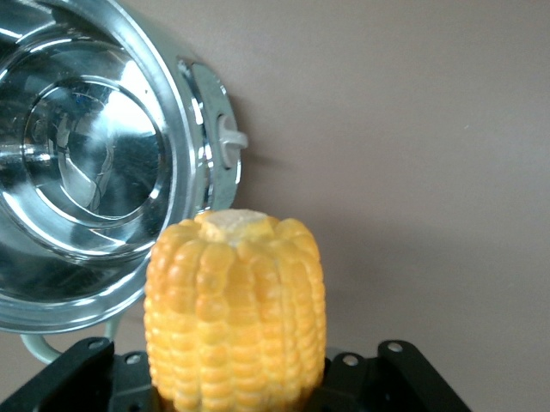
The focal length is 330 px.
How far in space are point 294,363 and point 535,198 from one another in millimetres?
354

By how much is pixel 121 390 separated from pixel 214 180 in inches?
5.90

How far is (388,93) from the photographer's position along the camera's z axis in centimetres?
31.4

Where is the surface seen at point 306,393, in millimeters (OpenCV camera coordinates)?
(8, 50, 89)

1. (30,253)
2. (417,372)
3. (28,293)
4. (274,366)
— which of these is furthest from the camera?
(30,253)

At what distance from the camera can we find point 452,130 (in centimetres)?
31.7

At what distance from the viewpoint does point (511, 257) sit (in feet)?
1.11

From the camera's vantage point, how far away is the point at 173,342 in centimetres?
7.7

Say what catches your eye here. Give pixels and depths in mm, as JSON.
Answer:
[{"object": "corn", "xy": [235, 313], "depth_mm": 75}, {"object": "pot", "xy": [94, 162], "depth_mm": 306}]

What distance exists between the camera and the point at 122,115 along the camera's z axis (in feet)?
0.96

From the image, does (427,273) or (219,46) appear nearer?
(219,46)

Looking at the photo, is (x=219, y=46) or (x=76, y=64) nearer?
(x=76, y=64)

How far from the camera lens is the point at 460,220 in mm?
334

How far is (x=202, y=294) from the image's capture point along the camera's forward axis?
0.07m

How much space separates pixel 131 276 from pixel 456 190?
30.6 centimetres

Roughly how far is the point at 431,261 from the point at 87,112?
14.27 inches

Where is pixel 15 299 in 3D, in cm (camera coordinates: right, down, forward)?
(-20.9, 7.3, 26.3)

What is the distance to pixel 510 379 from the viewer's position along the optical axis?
367mm
